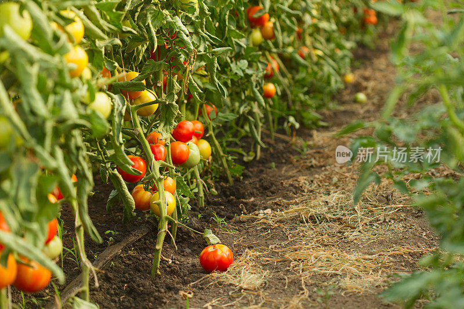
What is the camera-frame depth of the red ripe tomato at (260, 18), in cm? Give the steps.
Edge pixels: (247, 16), (269, 16)
Actual size parallel to the image plane ~ 4.8 cm
Size in pixels = 269 - 247 = 22 px
Focal length ~ 2300 px
Depth = focal length * actual size / size in pixels = 2300 * 4.8 / 22 = 501.8 cm
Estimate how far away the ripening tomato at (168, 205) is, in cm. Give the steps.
Edge pixels: (149, 203), (176, 203)
Actual size parallel to the image plane ~ 5.2 cm
Size in pixels = 176 - 149 = 27 px
Depth = focal length * actual size / size in pixels = 2300 * 5.2 / 27 = 443.0 cm
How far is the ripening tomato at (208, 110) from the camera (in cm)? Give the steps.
Edge pixels: (198, 111), (217, 111)
Actual size parallel to the image plane ~ 4.0 cm
Size in pixels = 217 - 198 = 19 px
Depth = focal length * actual size / size in pixels = 2300 * 4.0 / 19 = 484.2 cm
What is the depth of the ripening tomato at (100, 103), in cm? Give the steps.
Edge pixels: (90, 103), (109, 116)
Actual size parallel to the image plane ~ 4.3 cm
Size in pixels = sqrt((109 - 90)**2 + (116 - 103)**2) = 23 px
Depth = focal length * actual size / size in pixels = 2300 * 4.3 / 23 = 430.0 cm
